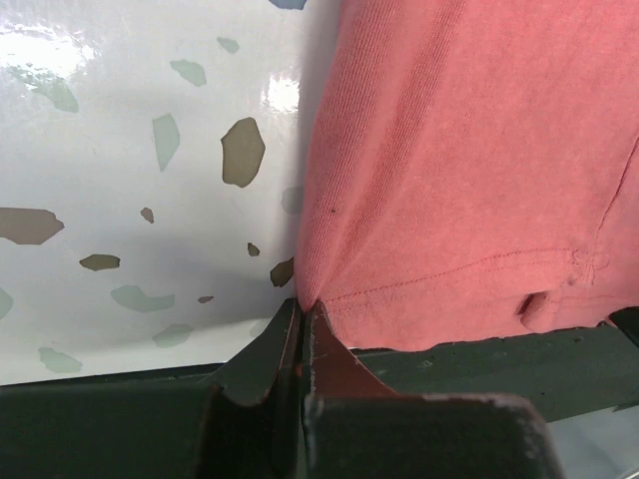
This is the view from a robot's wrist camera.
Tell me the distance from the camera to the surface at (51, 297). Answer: It's 11.6 centimeters away.
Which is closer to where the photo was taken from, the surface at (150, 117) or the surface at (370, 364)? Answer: That would be the surface at (150, 117).
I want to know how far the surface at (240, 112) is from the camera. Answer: The camera is 10.3 centimeters from the surface at (240, 112).
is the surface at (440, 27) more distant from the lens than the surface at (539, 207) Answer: No
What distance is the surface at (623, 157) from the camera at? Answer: That's 16.5 centimeters.
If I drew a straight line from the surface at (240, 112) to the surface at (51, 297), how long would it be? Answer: ~8.0 centimeters
